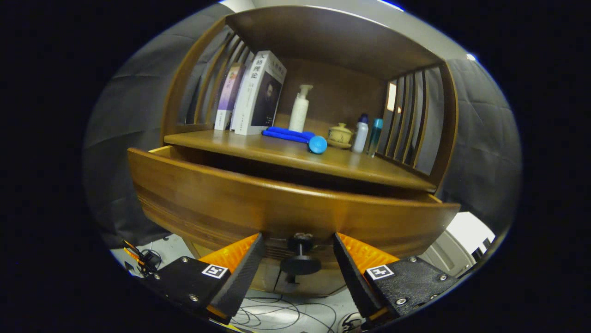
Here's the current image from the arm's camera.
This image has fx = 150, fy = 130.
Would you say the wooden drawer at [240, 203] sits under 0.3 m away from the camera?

yes

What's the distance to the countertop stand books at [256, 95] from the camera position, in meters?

0.301 m

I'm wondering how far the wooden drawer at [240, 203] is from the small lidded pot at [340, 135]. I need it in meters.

0.353 m

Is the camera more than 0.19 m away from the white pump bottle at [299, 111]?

yes

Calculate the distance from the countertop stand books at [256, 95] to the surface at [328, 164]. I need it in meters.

0.261 m

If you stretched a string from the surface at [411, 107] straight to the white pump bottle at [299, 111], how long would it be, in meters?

0.326 m

